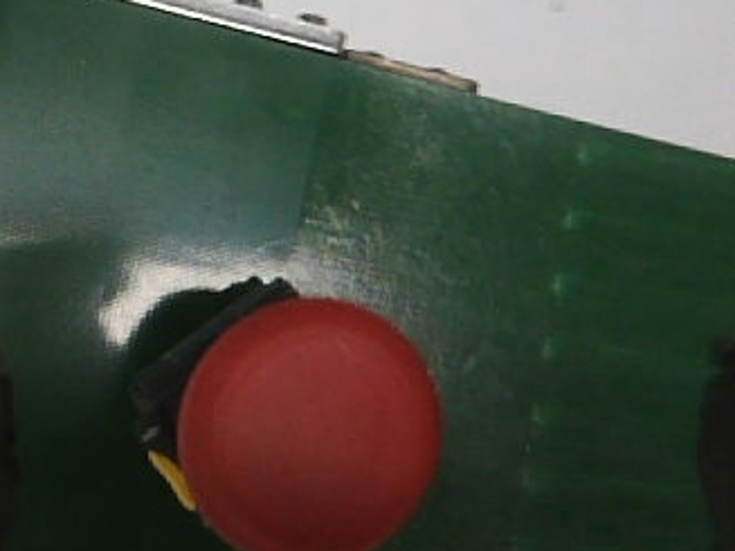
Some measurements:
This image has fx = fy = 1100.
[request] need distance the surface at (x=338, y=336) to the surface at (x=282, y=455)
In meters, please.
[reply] 0.019
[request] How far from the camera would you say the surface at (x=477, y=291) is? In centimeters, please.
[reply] 24.6
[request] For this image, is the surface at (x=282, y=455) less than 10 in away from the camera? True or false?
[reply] True
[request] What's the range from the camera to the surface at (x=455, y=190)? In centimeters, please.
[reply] 24.4
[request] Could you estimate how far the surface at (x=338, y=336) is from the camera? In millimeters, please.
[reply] 168
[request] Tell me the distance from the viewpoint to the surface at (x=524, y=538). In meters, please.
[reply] 0.249
